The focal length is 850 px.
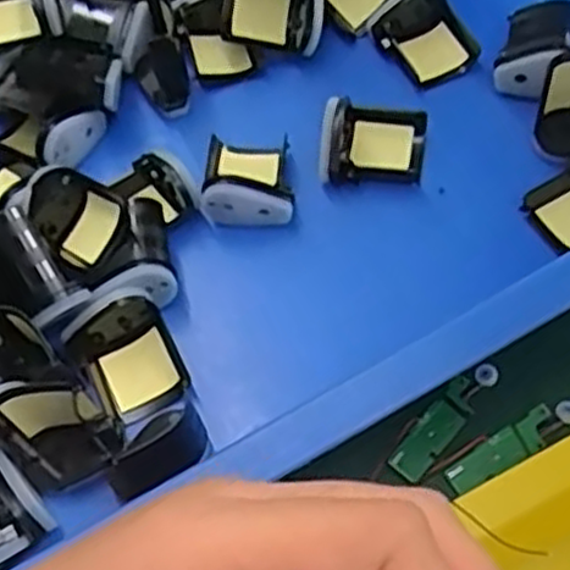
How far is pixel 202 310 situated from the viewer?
34.1 cm

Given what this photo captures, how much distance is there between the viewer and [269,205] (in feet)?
1.121

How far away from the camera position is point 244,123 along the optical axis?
15.08 inches

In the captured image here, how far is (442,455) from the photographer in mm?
296

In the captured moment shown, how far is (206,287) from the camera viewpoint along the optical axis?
345 mm

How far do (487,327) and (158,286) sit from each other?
124 millimetres

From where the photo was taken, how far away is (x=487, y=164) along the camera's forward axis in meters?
0.355

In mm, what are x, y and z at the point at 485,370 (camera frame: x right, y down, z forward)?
(73, 31, 308)

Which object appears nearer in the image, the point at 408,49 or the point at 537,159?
the point at 537,159

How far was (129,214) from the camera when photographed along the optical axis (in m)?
0.334

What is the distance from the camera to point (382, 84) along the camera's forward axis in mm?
383

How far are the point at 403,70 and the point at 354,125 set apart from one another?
4.2 centimetres

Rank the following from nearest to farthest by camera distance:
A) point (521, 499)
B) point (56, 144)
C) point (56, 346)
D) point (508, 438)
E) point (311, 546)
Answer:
point (311, 546)
point (521, 499)
point (508, 438)
point (56, 346)
point (56, 144)

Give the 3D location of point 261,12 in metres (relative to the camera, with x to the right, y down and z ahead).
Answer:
(-0.010, -0.123, 0.392)

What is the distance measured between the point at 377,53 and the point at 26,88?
155 mm

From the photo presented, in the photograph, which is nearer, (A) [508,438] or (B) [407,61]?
(A) [508,438]

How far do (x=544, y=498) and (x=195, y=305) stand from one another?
15.4cm

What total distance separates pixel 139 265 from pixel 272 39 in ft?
0.456

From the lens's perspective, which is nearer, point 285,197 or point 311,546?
point 311,546

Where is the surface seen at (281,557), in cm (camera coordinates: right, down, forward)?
(-0.1, 4.5, 13.9)

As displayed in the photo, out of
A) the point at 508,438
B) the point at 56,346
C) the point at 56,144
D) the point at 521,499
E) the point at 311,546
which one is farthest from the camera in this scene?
the point at 56,144

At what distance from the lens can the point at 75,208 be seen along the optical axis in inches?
13.62

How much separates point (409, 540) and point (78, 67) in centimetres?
29.5
